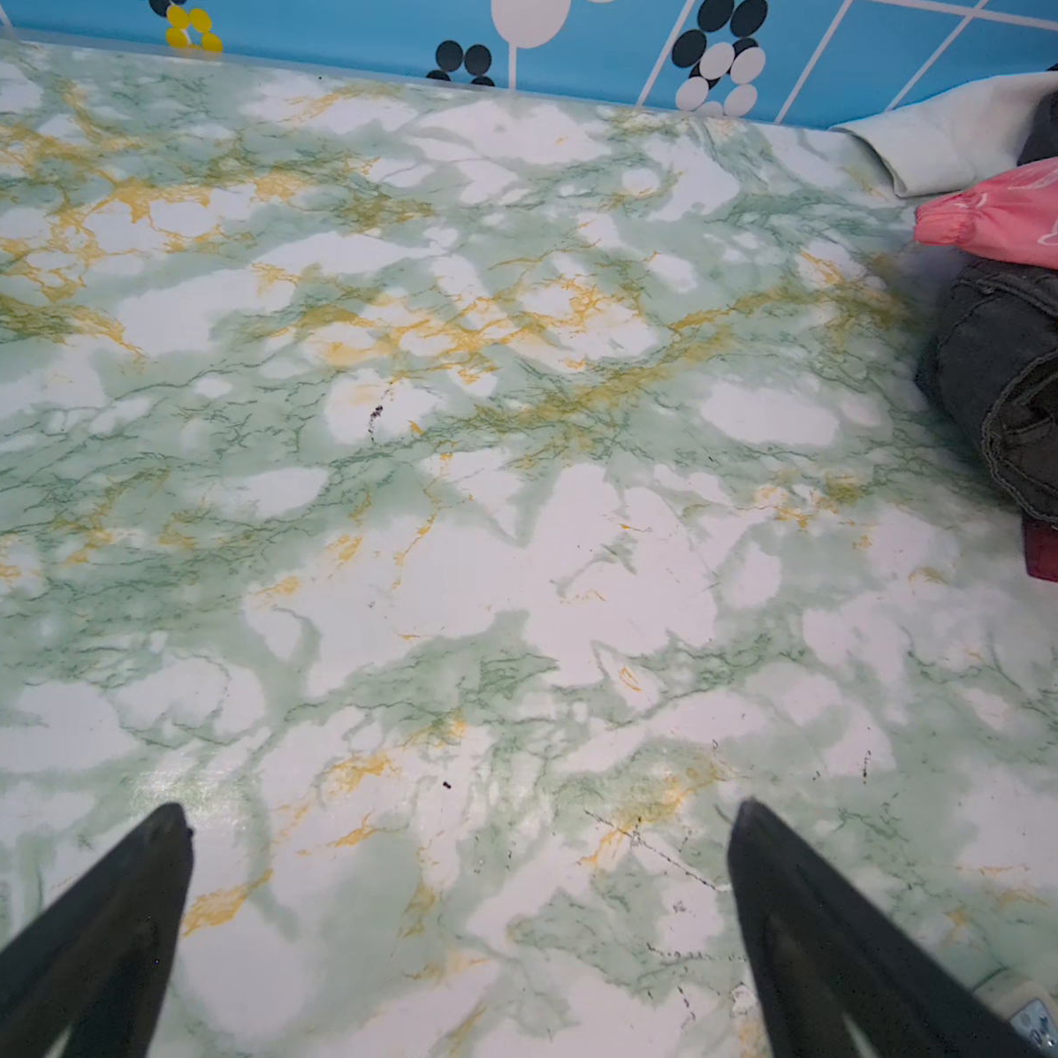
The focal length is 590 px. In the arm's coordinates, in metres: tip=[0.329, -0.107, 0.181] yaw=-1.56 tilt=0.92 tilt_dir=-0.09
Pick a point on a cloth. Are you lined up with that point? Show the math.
Cloth: at (1035, 351)
Spot straight below the gripper: (386, 817)
Error right in the picture ≈ 0.302 m
Error up in the picture ≈ 0.188 m
Picture right, in the arm's axes = (cos(yaw), sin(yaw)) = (cos(-1.56), sin(-1.56)) = (0.011, -1.000)
Picture up, in the arm's axes = (-sin(yaw), cos(yaw)) = (1.000, 0.011)
Move = error right · picture right + error up · picture up = 0.302 · (0.011, -1.000) + 0.188 · (1.000, 0.011) = (0.191, -0.300) m
Target = tip + move = (0.329, -0.107) + (0.191, -0.300) = (0.520, -0.407) m
Length of the move = √(0.191² + (-0.300)²) = 0.356 m
Lined up (within 0.02 m)? 0.356 ≥ 0.02, so no
